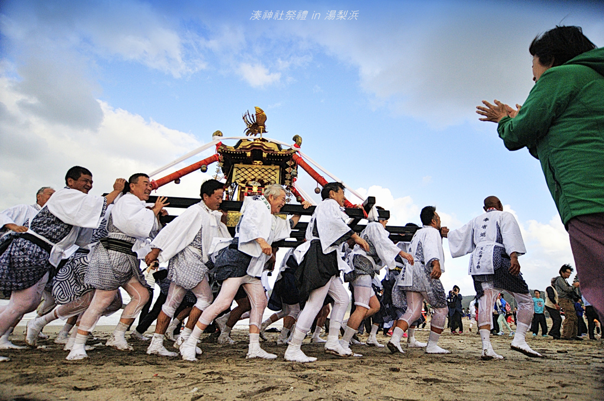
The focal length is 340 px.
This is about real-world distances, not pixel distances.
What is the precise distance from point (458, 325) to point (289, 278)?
771 centimetres

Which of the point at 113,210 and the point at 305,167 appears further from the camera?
the point at 305,167

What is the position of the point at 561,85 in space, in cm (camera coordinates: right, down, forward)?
(121, -54, 159)

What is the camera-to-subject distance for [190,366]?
9.83 ft

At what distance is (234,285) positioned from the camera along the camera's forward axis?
11.5 ft

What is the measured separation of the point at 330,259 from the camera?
3.73 m

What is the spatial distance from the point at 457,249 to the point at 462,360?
4.78ft

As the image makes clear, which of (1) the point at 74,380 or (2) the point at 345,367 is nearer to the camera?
(1) the point at 74,380

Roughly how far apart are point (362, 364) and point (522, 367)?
1593 mm

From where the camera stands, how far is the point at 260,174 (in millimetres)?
9312

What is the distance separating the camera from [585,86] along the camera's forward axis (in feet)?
5.18

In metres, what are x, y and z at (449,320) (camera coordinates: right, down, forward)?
(4.84, 3.94, 11.21)

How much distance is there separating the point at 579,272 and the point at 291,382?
1872 mm

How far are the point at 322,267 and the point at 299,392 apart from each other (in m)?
1.60

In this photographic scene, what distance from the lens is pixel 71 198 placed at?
331 cm

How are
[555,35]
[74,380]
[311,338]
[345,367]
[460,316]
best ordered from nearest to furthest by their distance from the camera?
1. [555,35]
2. [74,380]
3. [345,367]
4. [311,338]
5. [460,316]

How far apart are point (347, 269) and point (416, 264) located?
1.24m

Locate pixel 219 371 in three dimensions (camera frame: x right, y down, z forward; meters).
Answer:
(-0.68, 1.40, 2.80)

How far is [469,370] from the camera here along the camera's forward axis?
3.17m

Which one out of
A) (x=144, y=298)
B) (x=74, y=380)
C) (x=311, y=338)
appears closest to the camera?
(x=74, y=380)

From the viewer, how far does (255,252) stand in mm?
3588

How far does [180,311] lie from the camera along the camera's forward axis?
5.20m

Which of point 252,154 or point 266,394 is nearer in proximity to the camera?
point 266,394
